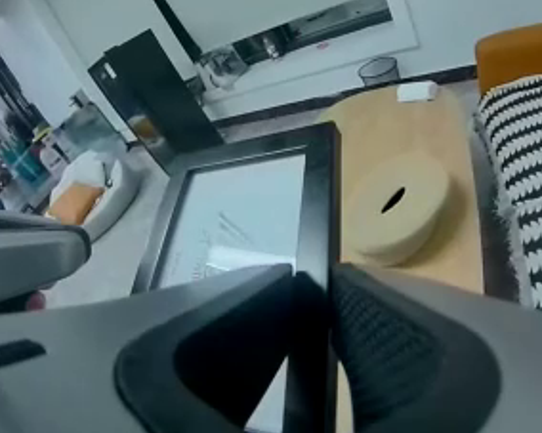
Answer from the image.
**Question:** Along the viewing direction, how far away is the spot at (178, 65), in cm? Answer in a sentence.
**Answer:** In this image, the depth of the spot at (178, 65) is roughly 235.3 cm.

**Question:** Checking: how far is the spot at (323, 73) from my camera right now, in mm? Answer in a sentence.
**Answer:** The estimated depth of the spot at (323, 73) from the camera is 1638 mm.

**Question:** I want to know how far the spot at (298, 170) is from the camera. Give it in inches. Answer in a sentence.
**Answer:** The camera is separated from the spot at (298, 170) by 5.3 in.

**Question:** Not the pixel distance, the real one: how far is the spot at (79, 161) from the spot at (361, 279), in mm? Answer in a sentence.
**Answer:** The actual distance between the spot at (79, 161) and the spot at (361, 279) is close to 3162 mm.

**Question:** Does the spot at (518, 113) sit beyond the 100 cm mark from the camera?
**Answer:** no

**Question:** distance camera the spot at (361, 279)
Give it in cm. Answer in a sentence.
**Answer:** The distance from the camera to the spot at (361, 279) is 9.6 cm.

